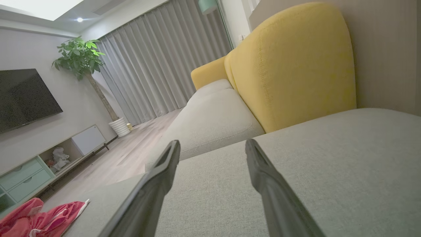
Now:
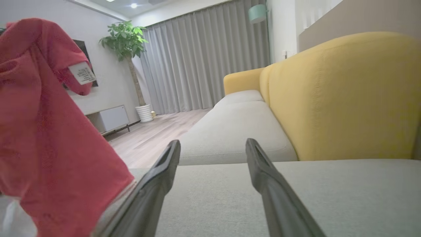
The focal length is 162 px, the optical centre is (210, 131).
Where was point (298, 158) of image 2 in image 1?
[265, 131]
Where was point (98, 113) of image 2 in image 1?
[70, 139]
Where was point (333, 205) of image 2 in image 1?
[283, 162]
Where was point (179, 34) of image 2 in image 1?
[135, 39]
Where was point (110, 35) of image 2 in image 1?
[62, 55]
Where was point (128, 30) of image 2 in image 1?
[80, 46]
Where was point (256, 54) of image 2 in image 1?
[216, 44]
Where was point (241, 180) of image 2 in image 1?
[211, 163]
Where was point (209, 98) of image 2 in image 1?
[182, 96]
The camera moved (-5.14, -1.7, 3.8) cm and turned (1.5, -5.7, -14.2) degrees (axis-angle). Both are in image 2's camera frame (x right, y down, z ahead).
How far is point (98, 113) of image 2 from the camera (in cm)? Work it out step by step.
In image 1: (70, 139)
Lens distortion: small
With the camera's turn undone = (70, 139) rotated by (-1.5, 5.7, 14.2) degrees = (98, 112)
Parallax in y = 112 − 113 = -1 px, too small to triangulate
Depth by eye ≈ 239.8 cm
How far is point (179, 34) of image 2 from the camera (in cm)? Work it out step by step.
In image 1: (135, 39)
Lens distortion: small
With the camera's turn undone = (135, 39) rotated by (-1.5, 5.7, 14.2) degrees = (177, 35)
Parallax in x = 177 − 179 = -2 px, too small to triangulate
Depth by eye ≈ 365.2 cm
